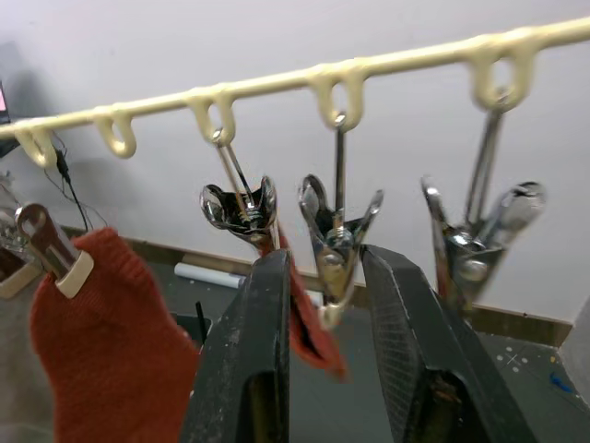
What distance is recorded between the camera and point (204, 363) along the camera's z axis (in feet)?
0.215

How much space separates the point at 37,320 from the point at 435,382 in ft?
0.640

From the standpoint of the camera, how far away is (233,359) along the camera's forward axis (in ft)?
0.209

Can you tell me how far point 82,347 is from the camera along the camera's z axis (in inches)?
7.72

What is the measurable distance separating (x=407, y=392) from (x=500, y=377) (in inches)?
0.64

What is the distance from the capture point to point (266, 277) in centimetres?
8.2

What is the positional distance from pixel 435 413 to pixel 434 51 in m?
0.122

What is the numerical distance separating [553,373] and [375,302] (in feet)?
3.561

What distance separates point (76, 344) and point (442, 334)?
20.0cm

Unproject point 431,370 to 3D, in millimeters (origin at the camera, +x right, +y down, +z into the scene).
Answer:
(23, 25, 61)

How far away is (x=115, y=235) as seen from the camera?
0.660ft

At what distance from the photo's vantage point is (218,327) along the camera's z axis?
72mm

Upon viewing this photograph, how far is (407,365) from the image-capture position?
2.64 inches

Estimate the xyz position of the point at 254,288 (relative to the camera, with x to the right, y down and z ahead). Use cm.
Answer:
(-0.9, 1.4, 7.9)

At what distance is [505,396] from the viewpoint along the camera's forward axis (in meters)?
0.058

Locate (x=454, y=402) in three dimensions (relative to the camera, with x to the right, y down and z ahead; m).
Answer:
(0.027, 0.031, 0.061)

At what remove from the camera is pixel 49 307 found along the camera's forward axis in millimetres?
181
